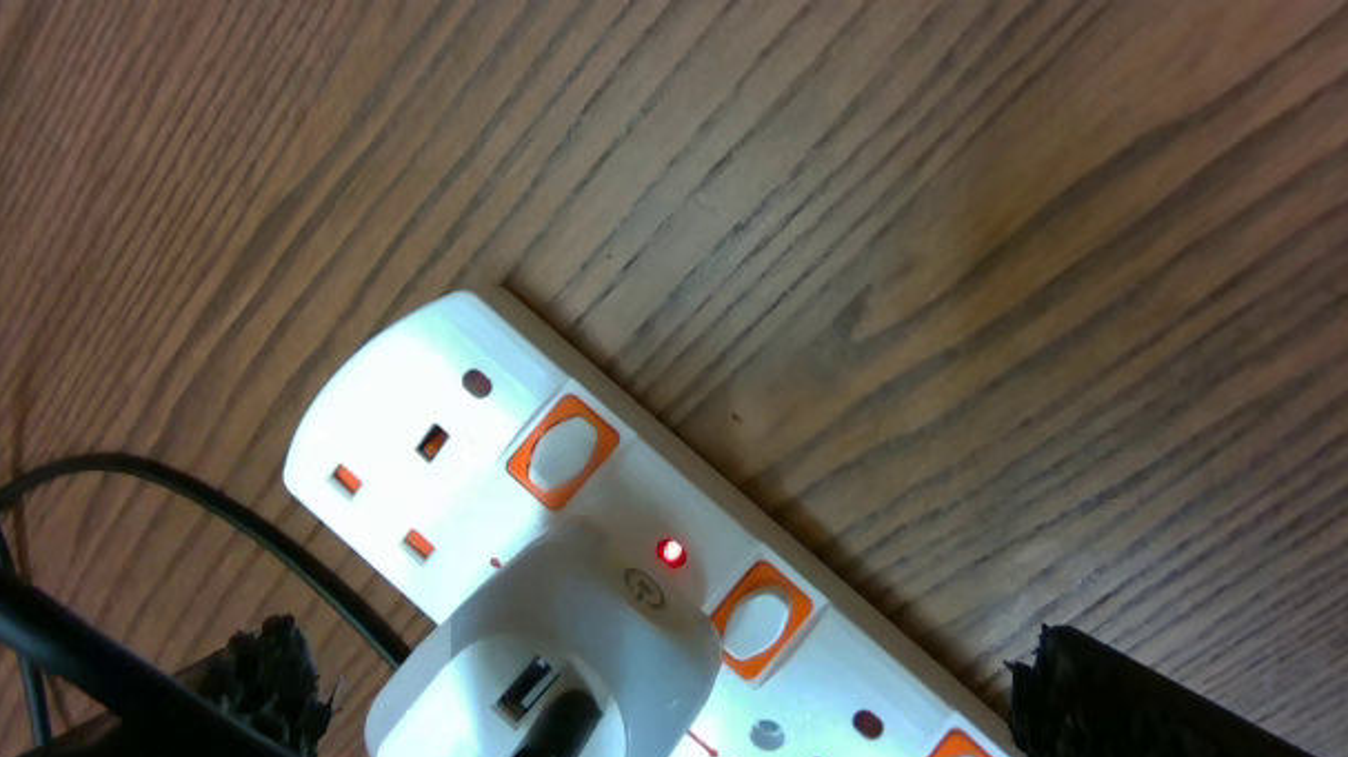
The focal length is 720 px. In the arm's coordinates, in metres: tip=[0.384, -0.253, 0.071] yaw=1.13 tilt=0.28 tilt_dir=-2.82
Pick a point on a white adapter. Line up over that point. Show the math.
White adapter: pixel (654, 651)
Going straight down, the gripper lands at: (745, 490)
Gap right in the picture ≈ -0.012 m
Gap up in the picture ≈ -0.020 m
Picture right, in the arm's axes = (cos(yaw), sin(yaw)) = (cos(1.13), sin(1.13)) = (0.427, 0.904)
Picture up, in the arm's axes = (-sin(yaw), cos(yaw)) = (-0.904, 0.427)
Move = gap right * picture right + gap up * picture up = -0.012 * (0.427, 0.904) + (-0.020) * (-0.904, 0.427) = (0.013, -0.019) m
Target = tip + move = (0.384, -0.253) + (0.013, -0.019) = (0.397, -0.272) m
Distance to move = sqrt(0.013^2 + (-0.019)^2) = 0.023 m
Lined up already (within 0.02 m)? 0.023 >= 0.02, so no
